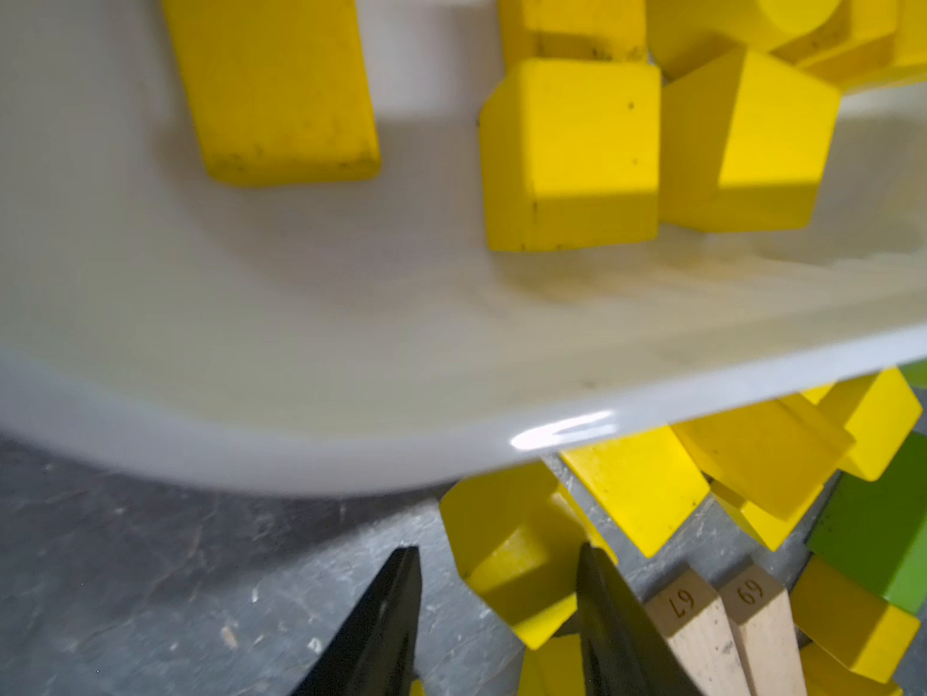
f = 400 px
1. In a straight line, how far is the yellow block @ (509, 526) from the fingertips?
1.8 centimeters
